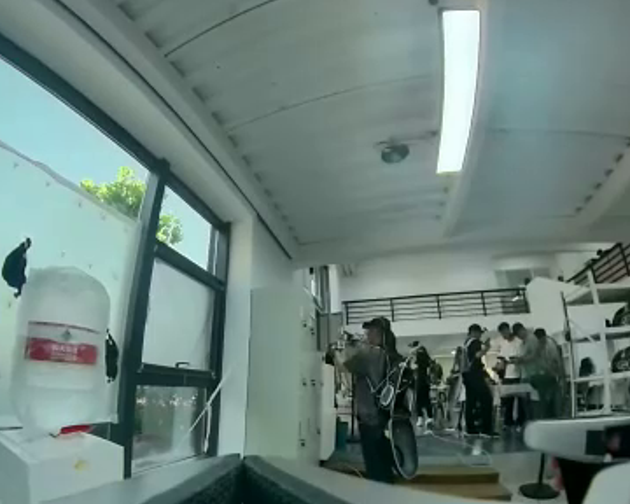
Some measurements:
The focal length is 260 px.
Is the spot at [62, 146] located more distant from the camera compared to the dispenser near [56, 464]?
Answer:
Yes
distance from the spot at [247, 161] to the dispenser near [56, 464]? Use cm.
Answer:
249.1 cm
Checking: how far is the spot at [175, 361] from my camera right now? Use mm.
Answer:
1516 mm
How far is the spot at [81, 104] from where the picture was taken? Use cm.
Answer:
119.2 cm
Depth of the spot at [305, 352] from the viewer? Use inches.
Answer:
79.7 in
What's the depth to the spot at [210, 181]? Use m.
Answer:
2.108 m
